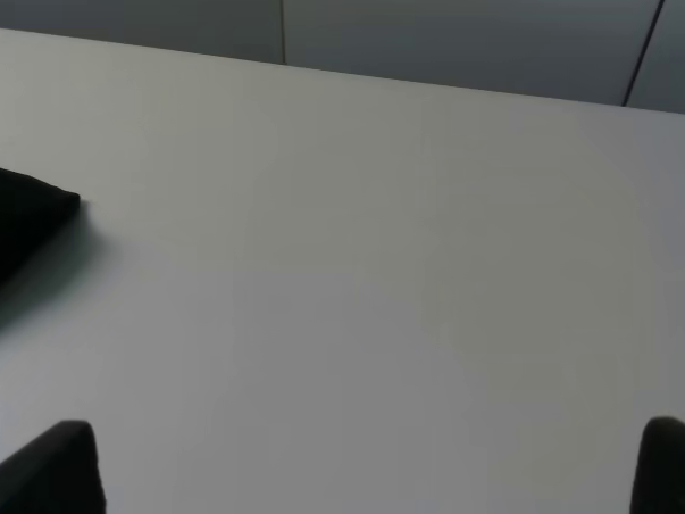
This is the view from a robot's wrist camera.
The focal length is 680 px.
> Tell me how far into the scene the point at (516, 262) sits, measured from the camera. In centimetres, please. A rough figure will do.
It's roughly 50 cm from the lens.
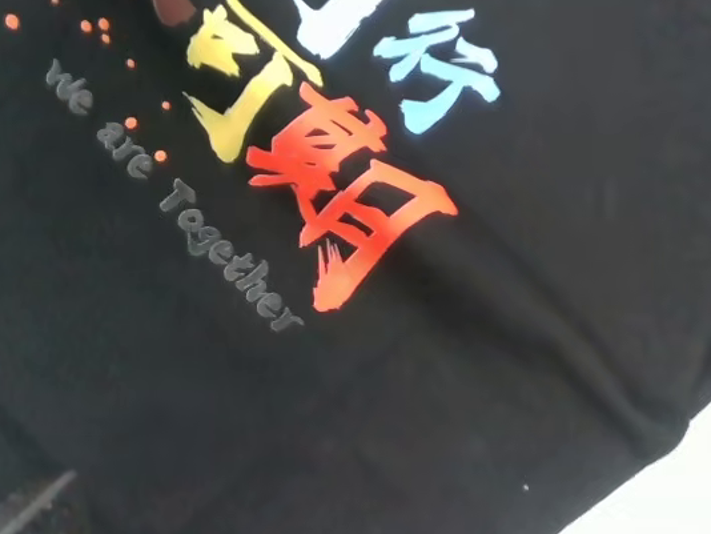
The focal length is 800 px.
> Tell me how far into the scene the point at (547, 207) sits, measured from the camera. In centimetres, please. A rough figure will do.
It's roughly 28 cm from the lens.
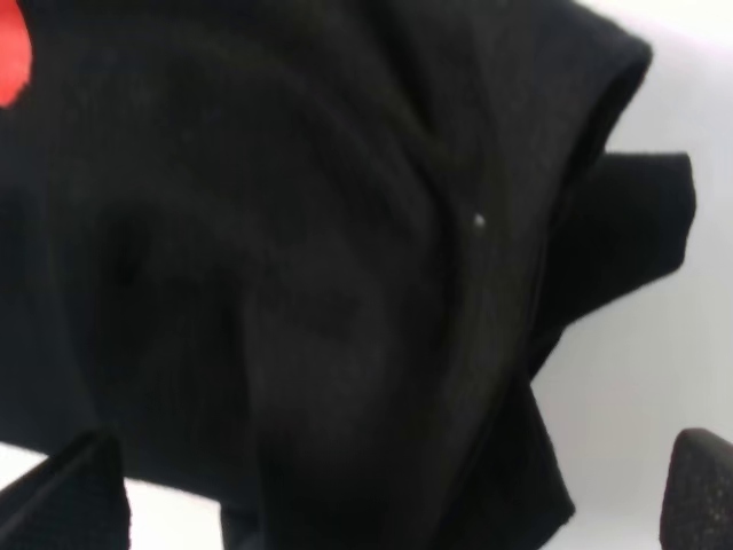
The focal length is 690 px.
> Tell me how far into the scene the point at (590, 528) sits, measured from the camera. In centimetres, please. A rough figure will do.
It's roughly 18 cm from the lens.
